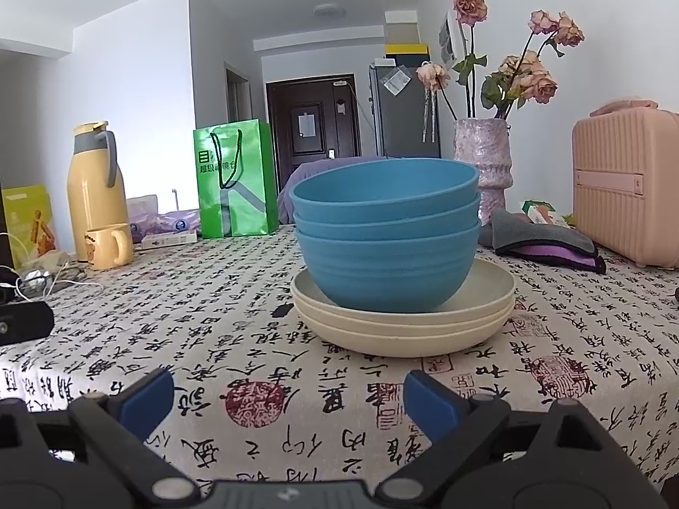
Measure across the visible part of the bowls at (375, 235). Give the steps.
True size ≈ 12.8 cm
Edge pixels: (296, 235), (477, 235)
Apparent size = 477 − 296 = 181 px
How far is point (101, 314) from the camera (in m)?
0.437
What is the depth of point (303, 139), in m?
5.001
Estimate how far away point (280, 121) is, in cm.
498.5
